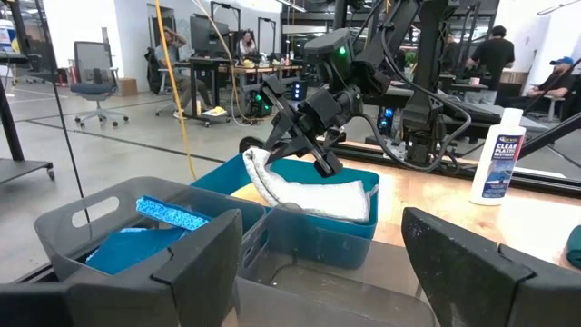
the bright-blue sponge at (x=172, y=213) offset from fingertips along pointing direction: 166mm.
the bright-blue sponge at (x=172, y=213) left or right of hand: Left.
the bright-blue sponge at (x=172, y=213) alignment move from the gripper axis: 132mm left / 91mm down.
